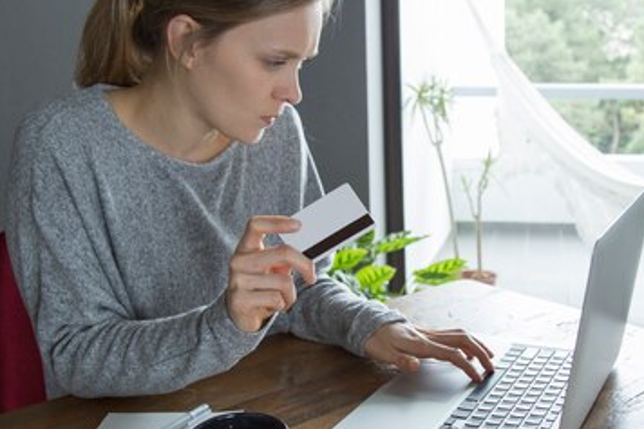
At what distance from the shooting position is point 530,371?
1.11 metres

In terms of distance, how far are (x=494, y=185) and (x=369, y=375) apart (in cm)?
162

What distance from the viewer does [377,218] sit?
274cm

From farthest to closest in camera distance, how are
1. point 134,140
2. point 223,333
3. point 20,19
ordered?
point 20,19, point 134,140, point 223,333

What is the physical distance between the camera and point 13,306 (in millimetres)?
1377

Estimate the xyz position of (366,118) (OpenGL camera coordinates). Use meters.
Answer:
(0.14, 0.29, -2.62)

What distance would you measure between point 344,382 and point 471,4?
174 cm

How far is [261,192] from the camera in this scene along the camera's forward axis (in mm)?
1450

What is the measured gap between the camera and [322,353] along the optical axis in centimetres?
124

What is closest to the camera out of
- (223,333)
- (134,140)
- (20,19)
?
(223,333)

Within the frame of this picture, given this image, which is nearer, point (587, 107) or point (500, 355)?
point (500, 355)

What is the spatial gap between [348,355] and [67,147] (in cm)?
49

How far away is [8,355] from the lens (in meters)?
1.37

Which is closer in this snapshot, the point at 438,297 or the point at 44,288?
the point at 44,288

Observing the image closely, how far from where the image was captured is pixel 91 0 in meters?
2.40

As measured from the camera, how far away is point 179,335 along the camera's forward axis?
1066 mm

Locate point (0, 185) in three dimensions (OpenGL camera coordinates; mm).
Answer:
(-831, 73, -2294)

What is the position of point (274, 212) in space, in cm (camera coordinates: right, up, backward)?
(-8, 0, -146)

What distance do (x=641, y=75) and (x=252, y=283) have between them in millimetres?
1777

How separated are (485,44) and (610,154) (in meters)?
0.51

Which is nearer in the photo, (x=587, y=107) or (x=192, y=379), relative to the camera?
(x=192, y=379)

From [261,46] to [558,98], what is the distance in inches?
62.0

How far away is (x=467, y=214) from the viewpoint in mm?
2794
